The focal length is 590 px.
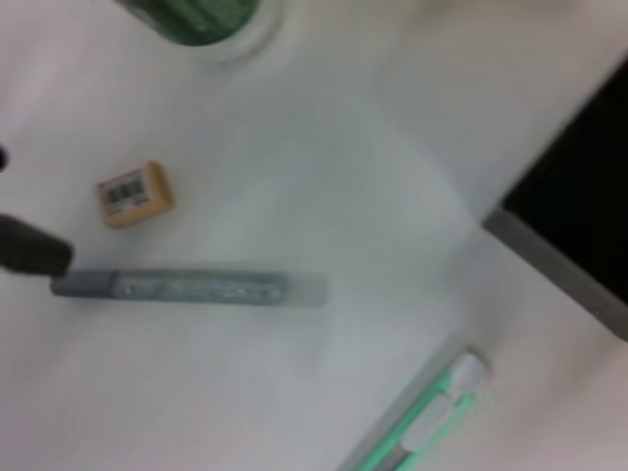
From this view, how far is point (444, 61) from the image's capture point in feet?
0.855

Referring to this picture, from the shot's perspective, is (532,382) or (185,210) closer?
(532,382)

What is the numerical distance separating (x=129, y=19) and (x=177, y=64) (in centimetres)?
3.5

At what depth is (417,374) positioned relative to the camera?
257 mm

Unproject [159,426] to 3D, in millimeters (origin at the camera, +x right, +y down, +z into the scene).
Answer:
(-76, 89, 281)

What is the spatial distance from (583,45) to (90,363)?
264mm

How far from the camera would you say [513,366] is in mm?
249

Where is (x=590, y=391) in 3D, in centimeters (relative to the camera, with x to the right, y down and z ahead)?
(10.9, 6.2, 24.3)

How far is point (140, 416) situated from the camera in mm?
283

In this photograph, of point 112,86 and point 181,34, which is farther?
point 112,86

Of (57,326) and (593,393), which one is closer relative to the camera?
(593,393)

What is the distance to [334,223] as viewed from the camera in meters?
0.268

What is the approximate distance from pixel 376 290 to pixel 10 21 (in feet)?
0.760

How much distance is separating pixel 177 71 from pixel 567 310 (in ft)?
0.677

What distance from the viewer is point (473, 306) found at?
254 mm

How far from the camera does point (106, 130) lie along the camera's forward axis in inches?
11.52

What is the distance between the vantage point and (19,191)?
0.988ft

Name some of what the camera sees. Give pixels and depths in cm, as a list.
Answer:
- tan eraser (135, 193): 27.5 cm
- glue (186, 287): 26.8 cm
- art knife (432, 417): 24.6 cm
- pen holder (579, 245): 14.7 cm
